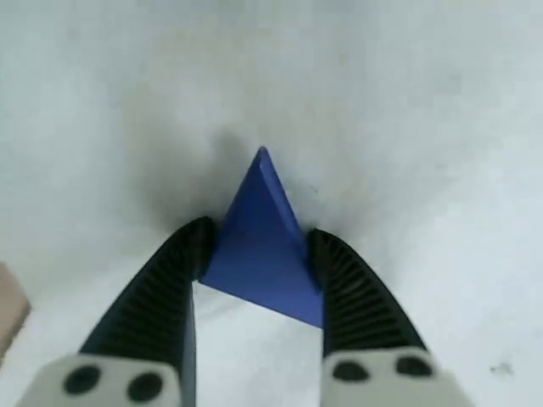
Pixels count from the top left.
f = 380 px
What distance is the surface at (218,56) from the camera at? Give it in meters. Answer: Somewhere near 0.092 m.
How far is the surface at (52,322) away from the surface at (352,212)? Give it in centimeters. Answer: 10.2 cm or so.
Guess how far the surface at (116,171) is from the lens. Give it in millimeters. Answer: It's roughly 102 mm from the lens.
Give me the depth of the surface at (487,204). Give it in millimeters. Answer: Roughly 129 mm from the viewpoint.
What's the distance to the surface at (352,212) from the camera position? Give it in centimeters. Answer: Around 12.1 cm.
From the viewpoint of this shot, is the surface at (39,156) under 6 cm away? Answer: no
